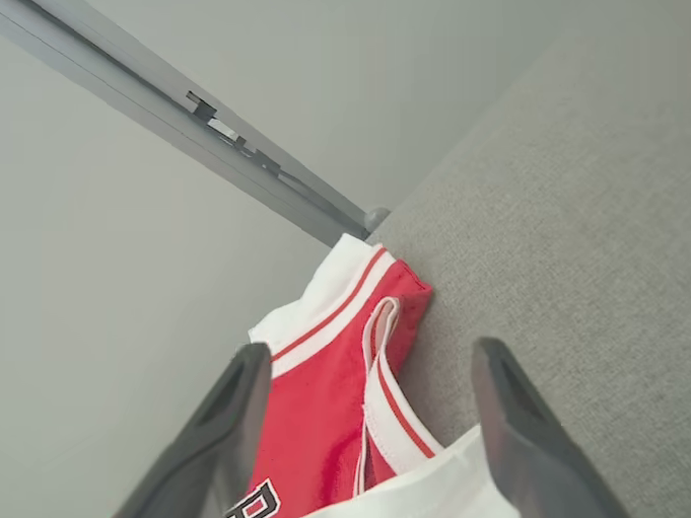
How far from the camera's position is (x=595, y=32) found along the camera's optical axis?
0.957 ft

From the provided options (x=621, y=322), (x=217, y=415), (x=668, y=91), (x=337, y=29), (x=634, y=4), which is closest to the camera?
(x=217, y=415)

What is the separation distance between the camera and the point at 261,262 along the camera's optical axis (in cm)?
68.7

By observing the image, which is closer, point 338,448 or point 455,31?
point 338,448

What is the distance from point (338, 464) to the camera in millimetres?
244

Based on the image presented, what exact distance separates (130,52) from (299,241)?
0.292 metres

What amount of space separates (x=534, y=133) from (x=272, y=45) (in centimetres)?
35.2

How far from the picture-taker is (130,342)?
2.424 feet

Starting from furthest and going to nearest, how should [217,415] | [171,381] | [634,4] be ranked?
[171,381]
[634,4]
[217,415]

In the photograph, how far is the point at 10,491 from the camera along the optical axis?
870mm

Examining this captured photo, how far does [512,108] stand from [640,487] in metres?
0.237

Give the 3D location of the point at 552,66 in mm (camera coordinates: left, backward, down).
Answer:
(-129, -308, -120)

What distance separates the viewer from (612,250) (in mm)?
204

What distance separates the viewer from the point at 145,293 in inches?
27.39

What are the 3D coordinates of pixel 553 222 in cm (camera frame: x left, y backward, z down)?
(-10.0, -23.7, -1.8)

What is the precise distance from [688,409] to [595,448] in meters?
0.033

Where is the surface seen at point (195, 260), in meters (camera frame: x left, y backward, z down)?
(0.199, -0.675, 0.002)

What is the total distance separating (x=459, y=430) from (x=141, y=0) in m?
0.515

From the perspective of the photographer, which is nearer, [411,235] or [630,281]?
[630,281]

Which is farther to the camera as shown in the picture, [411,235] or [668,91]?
[411,235]

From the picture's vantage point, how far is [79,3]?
0.508m

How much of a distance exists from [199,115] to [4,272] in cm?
33.6

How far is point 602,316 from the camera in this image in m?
0.192
